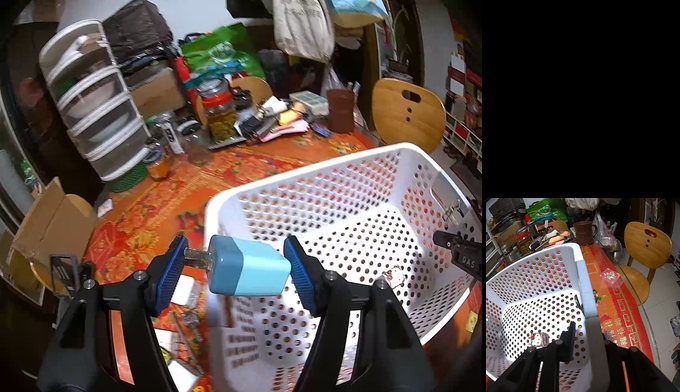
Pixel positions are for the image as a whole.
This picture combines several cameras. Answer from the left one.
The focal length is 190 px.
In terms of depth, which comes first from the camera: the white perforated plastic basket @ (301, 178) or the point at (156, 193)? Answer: The white perforated plastic basket @ (301, 178), I think.
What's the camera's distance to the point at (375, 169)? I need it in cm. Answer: Depth: 20.3 cm.
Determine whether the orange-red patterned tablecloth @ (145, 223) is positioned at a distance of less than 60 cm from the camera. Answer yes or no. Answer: yes
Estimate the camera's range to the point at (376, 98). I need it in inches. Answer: Depth: 24.1 in.
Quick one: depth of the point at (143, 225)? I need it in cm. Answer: 39.8 cm from the camera.
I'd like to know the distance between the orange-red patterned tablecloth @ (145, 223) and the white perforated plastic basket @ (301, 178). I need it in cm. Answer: I get 36.7 cm.
